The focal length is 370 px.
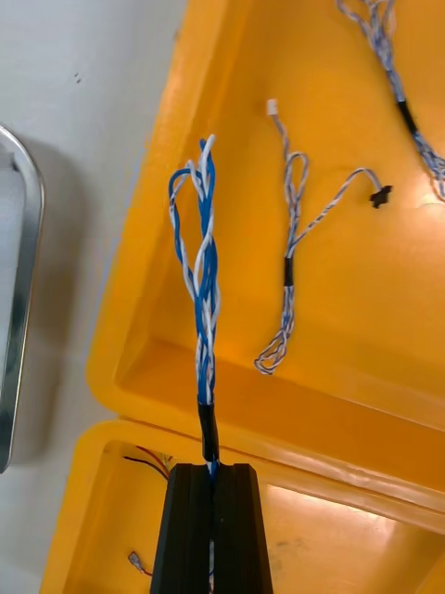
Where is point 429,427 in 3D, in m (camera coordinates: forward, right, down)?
(0.280, 0.166, 0.101)

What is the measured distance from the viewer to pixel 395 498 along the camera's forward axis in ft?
0.723

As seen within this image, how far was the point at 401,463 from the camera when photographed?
23.0 centimetres

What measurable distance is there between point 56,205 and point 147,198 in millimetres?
100

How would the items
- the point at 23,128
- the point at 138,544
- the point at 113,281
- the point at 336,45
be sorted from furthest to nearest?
the point at 138,544, the point at 23,128, the point at 336,45, the point at 113,281

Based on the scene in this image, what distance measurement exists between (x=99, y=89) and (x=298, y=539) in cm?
37.7

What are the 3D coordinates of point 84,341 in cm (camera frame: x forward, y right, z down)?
(26.7, -9.5, 3.3)

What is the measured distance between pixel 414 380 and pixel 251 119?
0.215 m

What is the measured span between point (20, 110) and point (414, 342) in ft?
0.980

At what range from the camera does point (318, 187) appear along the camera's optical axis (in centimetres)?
22.5

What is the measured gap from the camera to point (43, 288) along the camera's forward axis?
0.837 feet

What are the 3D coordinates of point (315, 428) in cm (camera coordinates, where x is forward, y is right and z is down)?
(23.3, 6.4, 8.4)

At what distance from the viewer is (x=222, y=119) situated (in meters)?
0.215

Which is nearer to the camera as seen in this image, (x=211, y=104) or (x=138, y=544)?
(x=211, y=104)

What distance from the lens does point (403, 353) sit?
0.260 metres

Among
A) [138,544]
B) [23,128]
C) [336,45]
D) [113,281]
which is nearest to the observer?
[113,281]

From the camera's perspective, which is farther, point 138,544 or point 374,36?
point 138,544

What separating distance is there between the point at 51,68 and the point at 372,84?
18.6 centimetres

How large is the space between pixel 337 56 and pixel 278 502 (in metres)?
0.323

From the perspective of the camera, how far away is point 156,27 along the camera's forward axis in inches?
8.00

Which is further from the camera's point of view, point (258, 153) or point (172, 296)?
point (172, 296)

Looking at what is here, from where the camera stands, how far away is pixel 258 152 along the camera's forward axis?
0.220 m

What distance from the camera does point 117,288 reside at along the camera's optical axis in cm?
18.2
